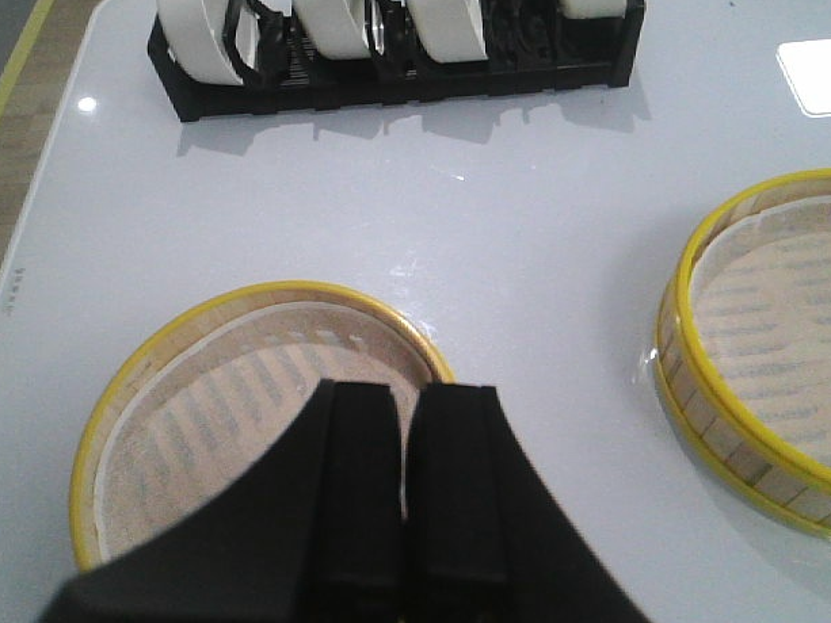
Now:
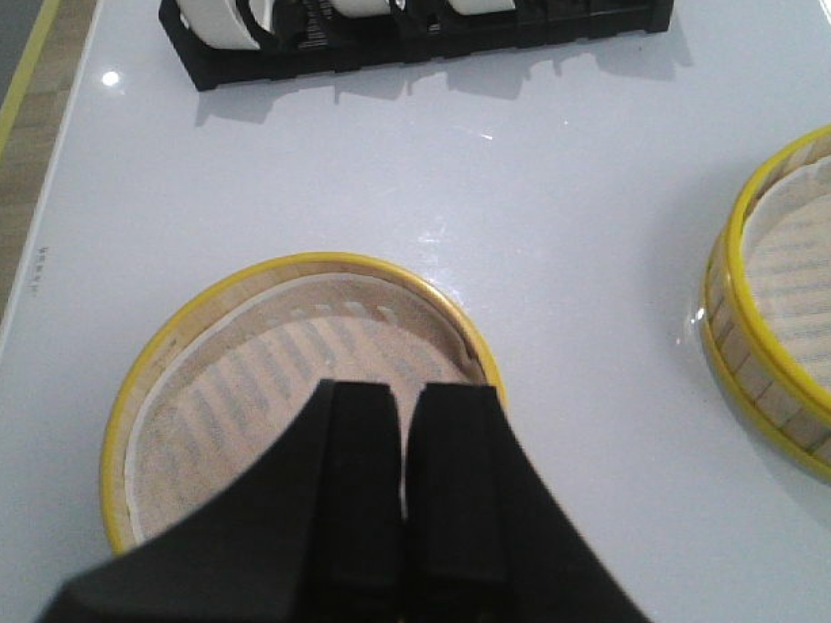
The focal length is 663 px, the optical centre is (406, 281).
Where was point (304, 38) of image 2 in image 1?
[286, 77]
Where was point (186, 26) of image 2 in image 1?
[173, 59]
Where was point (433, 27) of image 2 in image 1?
[410, 73]
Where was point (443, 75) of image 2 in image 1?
[418, 117]
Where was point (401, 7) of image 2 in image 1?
[381, 52]
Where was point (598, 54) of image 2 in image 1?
[563, 105]
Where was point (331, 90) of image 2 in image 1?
[311, 126]
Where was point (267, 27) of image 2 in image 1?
[252, 65]
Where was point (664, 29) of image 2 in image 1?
[625, 84]
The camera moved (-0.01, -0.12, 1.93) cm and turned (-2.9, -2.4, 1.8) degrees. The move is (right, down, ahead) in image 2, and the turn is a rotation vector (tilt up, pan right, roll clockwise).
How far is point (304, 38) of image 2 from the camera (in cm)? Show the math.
Same point in image 1: (286, 77)
Lens distortion: small
Corrected for the turn = (286, 77) rotated by (2.9, 2.4, -1.8) degrees = (306, 45)
Shift in y = 45 - 38 = 7 px, too small to triangulate
Estimated depth ≈ 58.0 cm
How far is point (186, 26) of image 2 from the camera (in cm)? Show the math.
Same point in image 1: (173, 59)
Lens distortion: small
Corrected for the turn = (173, 59) rotated by (2.9, 2.4, -1.8) degrees = (193, 32)
Shift in x = 193 - 186 = 7 px, too small to triangulate
Estimated depth ≈ 54.2 cm
